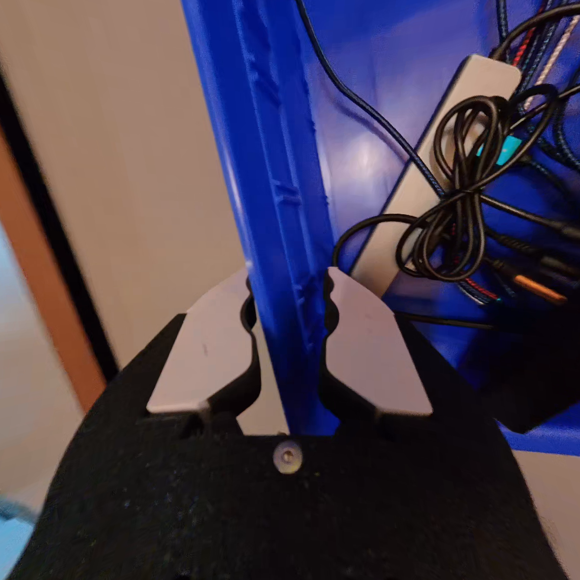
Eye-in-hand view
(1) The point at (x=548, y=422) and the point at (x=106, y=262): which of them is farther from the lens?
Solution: the point at (x=106, y=262)
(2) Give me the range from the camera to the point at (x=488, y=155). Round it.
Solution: roughly 11 cm
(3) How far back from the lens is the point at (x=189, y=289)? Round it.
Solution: roughly 23 cm
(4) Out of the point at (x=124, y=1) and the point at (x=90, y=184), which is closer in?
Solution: the point at (x=124, y=1)
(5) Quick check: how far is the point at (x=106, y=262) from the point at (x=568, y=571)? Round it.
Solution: roughly 47 cm
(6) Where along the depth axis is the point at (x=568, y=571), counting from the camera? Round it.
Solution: roughly 18 cm
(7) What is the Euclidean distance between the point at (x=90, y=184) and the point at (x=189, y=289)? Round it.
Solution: roughly 14 cm
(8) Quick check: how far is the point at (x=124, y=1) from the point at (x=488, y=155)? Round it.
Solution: roughly 27 cm
